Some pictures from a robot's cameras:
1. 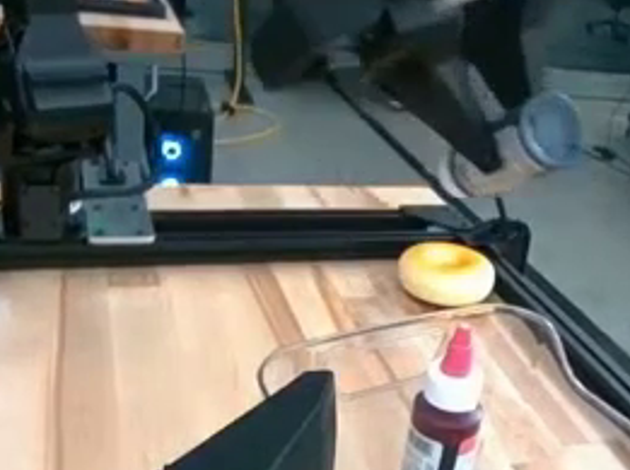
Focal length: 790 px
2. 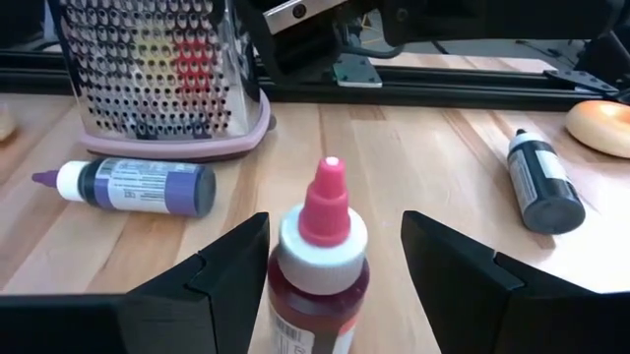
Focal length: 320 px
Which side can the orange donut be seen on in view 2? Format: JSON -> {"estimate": "right"}
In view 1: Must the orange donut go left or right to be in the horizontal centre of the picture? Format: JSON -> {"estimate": "left"}
